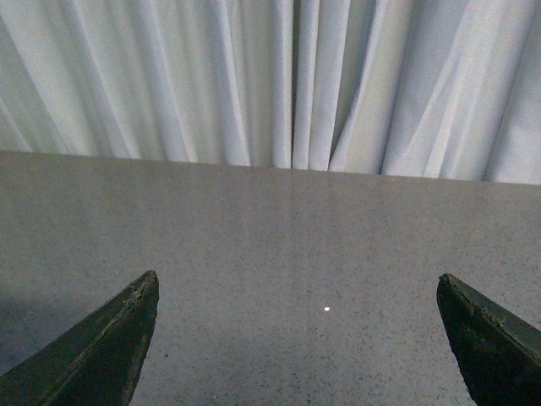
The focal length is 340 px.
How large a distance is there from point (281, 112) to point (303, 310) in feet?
1.230

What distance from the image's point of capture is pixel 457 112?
1.819ft

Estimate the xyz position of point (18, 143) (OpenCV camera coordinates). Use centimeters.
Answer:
(-61.6, -15.5, 81.3)

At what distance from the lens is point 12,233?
52.7 centimetres

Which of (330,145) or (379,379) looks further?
(330,145)

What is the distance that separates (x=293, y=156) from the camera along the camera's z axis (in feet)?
2.202

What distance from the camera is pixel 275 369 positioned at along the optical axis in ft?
1.070

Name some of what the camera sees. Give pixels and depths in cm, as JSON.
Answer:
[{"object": "white curtain", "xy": [279, 76], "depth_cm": 58.0}]

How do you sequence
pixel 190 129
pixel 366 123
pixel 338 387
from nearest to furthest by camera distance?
pixel 338 387 < pixel 366 123 < pixel 190 129

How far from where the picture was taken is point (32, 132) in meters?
0.793

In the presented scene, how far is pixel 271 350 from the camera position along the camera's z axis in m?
0.344

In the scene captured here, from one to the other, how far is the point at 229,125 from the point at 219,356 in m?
0.449

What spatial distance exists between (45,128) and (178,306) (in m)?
0.642

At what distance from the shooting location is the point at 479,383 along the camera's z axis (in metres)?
0.081

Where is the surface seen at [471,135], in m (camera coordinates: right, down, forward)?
(0.351, -0.125, 0.585)

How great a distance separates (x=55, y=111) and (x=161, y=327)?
2.009ft

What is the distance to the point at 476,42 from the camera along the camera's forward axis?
484 millimetres

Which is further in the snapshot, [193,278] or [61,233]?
[61,233]
